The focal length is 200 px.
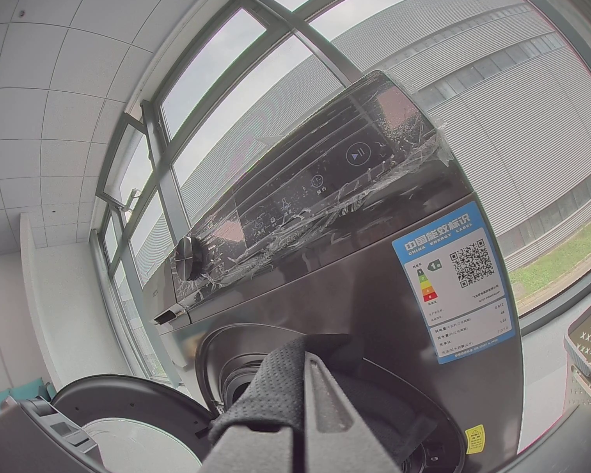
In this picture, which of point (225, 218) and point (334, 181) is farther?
point (225, 218)

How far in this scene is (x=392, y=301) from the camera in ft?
0.46

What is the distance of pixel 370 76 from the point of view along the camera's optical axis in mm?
133

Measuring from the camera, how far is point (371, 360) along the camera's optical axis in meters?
0.15

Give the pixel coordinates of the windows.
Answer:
(387,64)

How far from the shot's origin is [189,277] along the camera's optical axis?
0.768ft

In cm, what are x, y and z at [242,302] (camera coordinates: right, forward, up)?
(-5.9, 21.5, -7.4)

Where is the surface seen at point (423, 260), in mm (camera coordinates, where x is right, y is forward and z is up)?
(89, 127, -16)

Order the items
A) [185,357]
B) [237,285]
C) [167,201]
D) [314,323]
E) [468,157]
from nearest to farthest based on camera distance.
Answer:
[314,323] → [237,285] → [185,357] → [468,157] → [167,201]

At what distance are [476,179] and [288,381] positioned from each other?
0.96 meters

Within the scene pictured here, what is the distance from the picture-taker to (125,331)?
246.2cm

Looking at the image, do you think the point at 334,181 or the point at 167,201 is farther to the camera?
the point at 167,201

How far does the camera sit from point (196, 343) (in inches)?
11.46

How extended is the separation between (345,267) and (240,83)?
58.52 inches

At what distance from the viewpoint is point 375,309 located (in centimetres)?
14.6

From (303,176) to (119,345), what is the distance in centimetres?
396.4

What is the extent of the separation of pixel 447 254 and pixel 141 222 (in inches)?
101.12

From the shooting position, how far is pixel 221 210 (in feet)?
0.73
